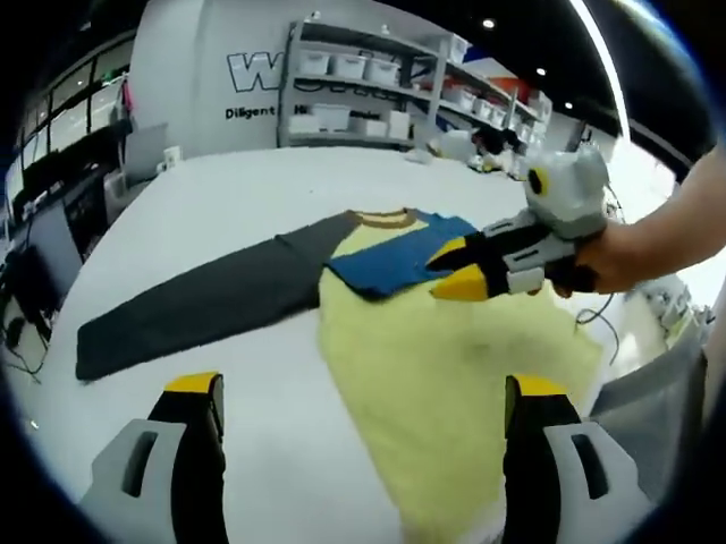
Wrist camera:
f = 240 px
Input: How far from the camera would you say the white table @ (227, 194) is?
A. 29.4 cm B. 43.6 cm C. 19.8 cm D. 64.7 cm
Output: B
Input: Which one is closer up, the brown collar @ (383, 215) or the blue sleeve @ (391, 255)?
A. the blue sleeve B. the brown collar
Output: A
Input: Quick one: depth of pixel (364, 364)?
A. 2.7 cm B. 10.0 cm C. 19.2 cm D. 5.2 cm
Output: C
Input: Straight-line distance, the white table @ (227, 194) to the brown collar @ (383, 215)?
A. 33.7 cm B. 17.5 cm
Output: A
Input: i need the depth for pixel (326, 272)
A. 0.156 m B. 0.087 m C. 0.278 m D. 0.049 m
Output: C
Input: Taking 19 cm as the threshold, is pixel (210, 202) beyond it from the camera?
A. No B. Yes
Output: B
